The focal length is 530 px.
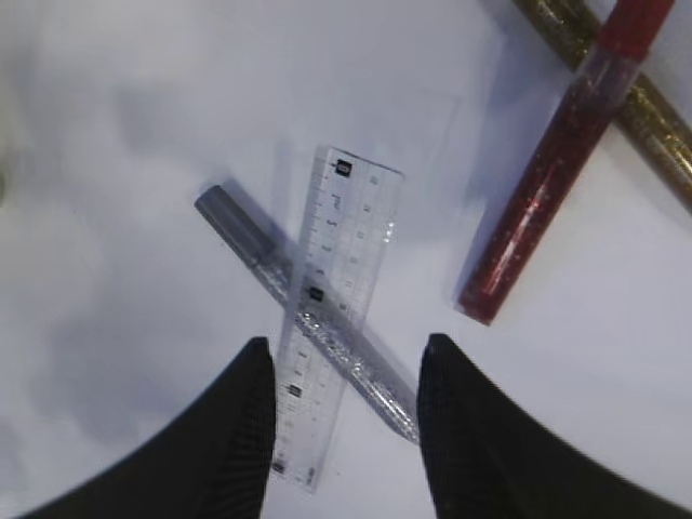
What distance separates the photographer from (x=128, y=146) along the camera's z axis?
0.216 meters

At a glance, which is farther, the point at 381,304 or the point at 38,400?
the point at 38,400

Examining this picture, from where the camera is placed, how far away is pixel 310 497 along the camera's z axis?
0.253 m

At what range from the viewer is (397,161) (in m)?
0.188

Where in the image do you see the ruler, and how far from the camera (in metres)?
[335, 281], 0.210 metres

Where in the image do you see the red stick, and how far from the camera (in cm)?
(562, 173), 15.7 cm

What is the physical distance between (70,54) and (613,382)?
24.0 cm

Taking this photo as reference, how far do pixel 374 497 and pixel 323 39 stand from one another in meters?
0.196

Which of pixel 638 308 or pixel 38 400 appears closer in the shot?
pixel 638 308

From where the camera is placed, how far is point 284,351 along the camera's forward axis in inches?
8.88

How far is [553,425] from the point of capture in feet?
0.675

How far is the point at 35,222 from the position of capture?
24.2 cm

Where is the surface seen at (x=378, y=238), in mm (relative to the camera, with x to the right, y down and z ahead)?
(12, 0, 199)

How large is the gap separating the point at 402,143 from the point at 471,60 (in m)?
0.035

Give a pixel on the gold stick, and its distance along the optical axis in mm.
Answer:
(649, 114), 152 mm

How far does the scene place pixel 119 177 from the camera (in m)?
0.222

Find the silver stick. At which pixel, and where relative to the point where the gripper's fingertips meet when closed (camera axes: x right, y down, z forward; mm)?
(270,260), offset (-29, -17, 82)

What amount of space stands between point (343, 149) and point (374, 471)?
14.4 cm

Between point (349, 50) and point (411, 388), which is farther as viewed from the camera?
point (411, 388)

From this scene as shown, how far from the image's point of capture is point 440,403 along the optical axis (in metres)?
0.098

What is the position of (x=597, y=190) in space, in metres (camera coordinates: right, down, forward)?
(0.081, -0.016, 0.174)
